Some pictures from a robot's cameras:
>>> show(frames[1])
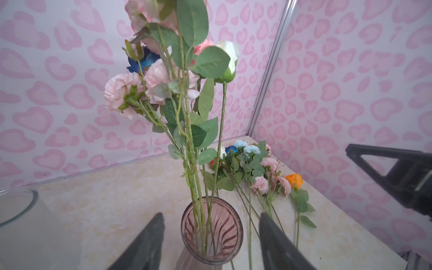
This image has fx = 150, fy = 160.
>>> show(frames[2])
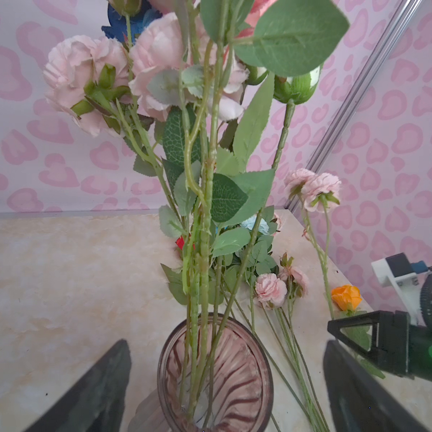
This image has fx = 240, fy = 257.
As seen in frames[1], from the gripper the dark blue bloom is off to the left.
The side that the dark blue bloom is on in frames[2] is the left.
